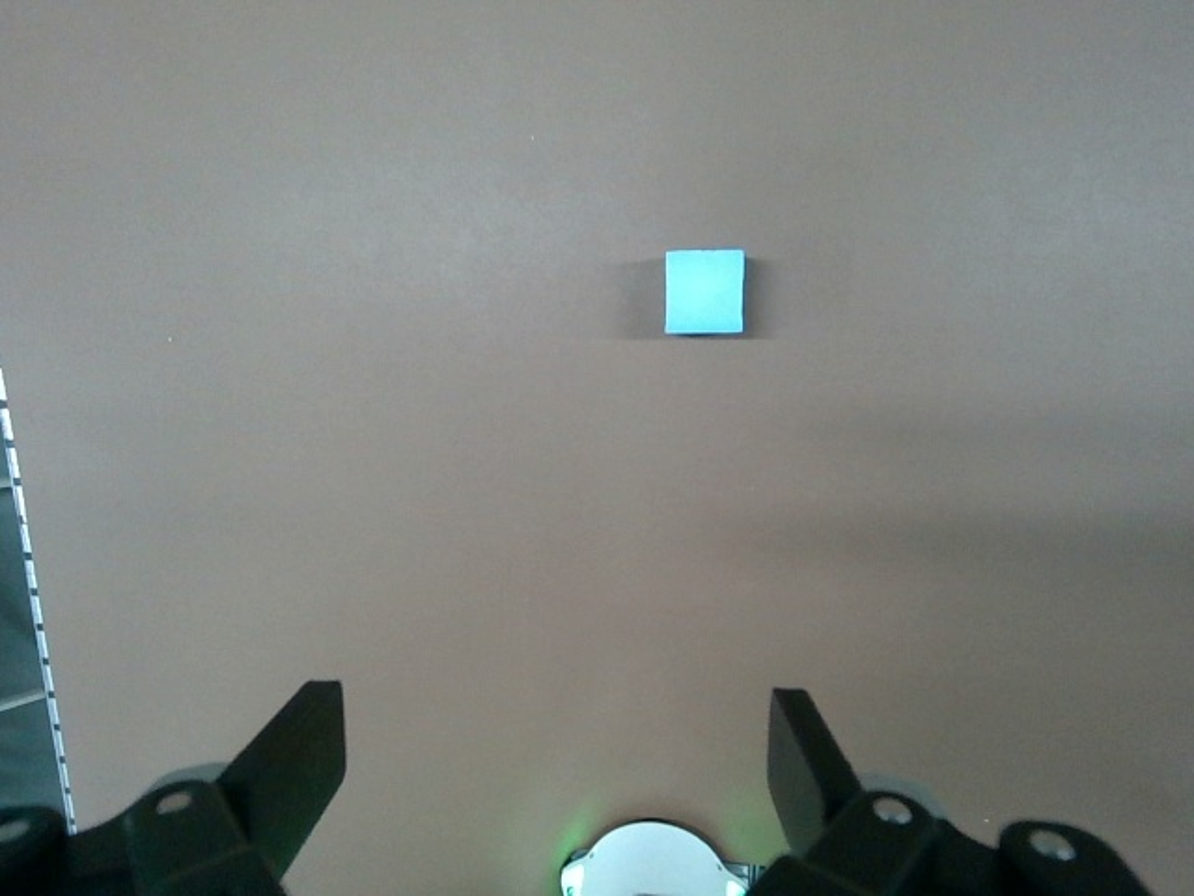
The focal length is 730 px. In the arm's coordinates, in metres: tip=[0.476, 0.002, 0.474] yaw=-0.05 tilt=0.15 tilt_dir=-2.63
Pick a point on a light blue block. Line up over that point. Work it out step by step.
Light blue block: pixel (702, 279)
Where the gripper would land: (659, 436)
Gap right in the image ≈ 0.036 m
Gap up in the image ≈ 0.129 m
Image right, in the arm's axes = (cos(yaw), sin(yaw)) = (cos(-0.05), sin(-0.05)) = (0.999, -0.050)
Image up, in the arm's axes = (-sin(yaw), cos(yaw)) = (0.050, 0.999)
Move = gap right * image right + gap up * image up = 0.036 * (0.999, -0.050) + 0.129 * (0.050, 0.999) = (0.042, 0.127) m
New position = tip + move = (0.476, 0.002) + (0.042, 0.127) = (0.518, 0.129) m
Length of the move = sqrt(0.042^2 + 0.127^2) = 0.134 m
Lined up already (within 0.02 m)? 0.134 >= 0.02, so no
